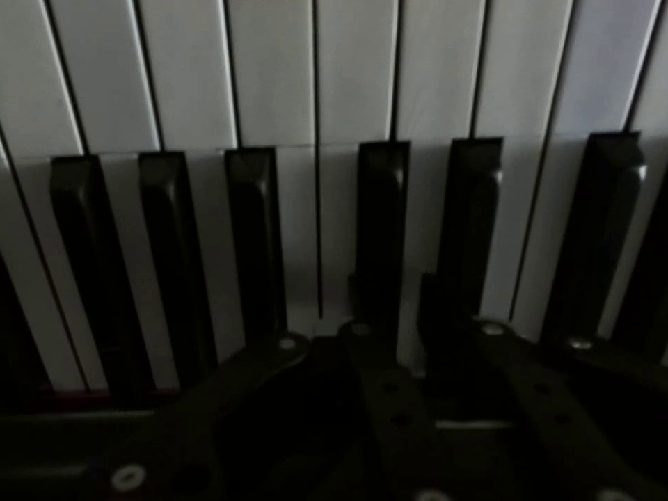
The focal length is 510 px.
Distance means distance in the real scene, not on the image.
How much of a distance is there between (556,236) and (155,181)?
0.130 meters

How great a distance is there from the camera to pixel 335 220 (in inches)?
6.55

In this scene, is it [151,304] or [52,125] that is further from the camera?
[151,304]

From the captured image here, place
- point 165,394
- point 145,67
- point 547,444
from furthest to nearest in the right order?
point 165,394 → point 145,67 → point 547,444

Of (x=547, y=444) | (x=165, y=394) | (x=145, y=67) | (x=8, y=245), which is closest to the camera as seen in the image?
(x=547, y=444)

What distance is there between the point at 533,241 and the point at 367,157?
0.065 metres

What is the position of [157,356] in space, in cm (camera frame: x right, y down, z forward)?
(-6.7, 4.0, 19.0)

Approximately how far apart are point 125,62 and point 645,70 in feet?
0.477

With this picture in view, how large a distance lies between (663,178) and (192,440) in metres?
0.159

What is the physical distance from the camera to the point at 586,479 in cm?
7.4

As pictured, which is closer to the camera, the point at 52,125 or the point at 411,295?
the point at 52,125

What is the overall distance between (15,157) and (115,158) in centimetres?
3.0

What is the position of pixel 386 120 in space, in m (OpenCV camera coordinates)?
(0.015, -0.038, 0.152)

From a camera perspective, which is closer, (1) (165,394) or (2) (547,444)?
(2) (547,444)

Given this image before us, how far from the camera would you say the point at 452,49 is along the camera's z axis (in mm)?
144

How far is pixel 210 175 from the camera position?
6.14 inches

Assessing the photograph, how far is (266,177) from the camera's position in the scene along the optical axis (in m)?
0.151

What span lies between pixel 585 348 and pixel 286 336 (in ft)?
0.226

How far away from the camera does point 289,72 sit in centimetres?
14.3

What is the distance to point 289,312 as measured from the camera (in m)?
0.183

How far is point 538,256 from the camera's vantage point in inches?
7.00

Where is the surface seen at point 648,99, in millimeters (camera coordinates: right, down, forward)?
(90, -44, 154)

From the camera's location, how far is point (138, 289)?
0.175 metres
